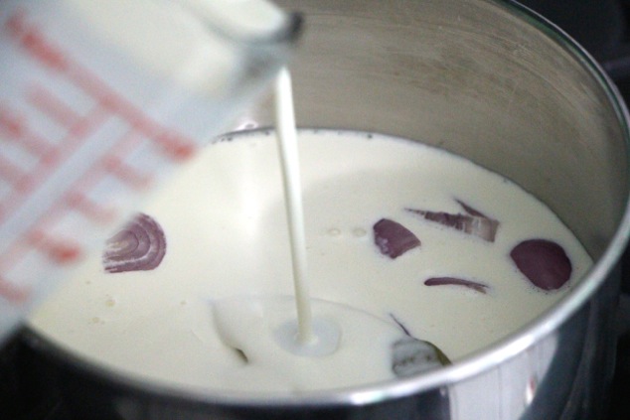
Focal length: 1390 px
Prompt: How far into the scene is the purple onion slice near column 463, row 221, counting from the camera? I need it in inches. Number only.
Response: 17.8

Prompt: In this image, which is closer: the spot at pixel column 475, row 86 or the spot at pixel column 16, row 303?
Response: spot at pixel column 16, row 303

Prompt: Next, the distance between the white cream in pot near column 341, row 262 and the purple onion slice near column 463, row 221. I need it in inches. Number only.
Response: 1.7

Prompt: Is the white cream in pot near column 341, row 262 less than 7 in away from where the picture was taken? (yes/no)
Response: no

